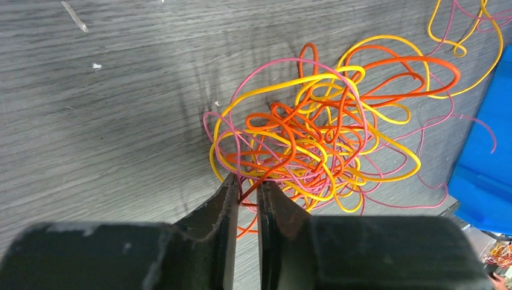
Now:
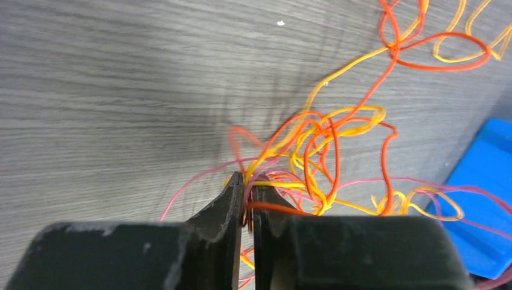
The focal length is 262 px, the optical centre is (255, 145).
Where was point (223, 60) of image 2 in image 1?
[40, 138]
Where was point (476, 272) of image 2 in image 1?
on the gripper
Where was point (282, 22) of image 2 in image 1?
[99, 64]
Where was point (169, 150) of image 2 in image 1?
hidden
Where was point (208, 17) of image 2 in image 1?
out of view
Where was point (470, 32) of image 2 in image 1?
out of view
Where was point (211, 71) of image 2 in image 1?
[30, 155]
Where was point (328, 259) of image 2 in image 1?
on the gripper
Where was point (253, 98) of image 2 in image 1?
[116, 159]
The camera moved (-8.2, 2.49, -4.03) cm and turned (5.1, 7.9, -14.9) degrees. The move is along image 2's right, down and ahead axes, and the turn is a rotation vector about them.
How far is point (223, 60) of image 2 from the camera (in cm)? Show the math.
Match in image 1: (40, 138)
Lens distortion: small
Corrected for the turn = (40, 138) rotated by (-5.1, -7.9, 14.9) degrees = (-18, 95)
Shift in x = -18 − 223 = -241 px
Pixels from centre = -18 − 255 = -273 px
Depth = (focal length × move right − pixels from centre × move ahead) ÷ shift = (262 × (-8.2) − (-273) × (-4.03)) ÷ (-241) = (-2148.4 − 1100.19) ÷ (-241) = -3248.59 ÷ (-241) = 13.5 cm
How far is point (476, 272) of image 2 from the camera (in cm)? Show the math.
Match in image 1: it moves with the camera, so can't triangulate
Estimated depth ≈ 3.0 cm
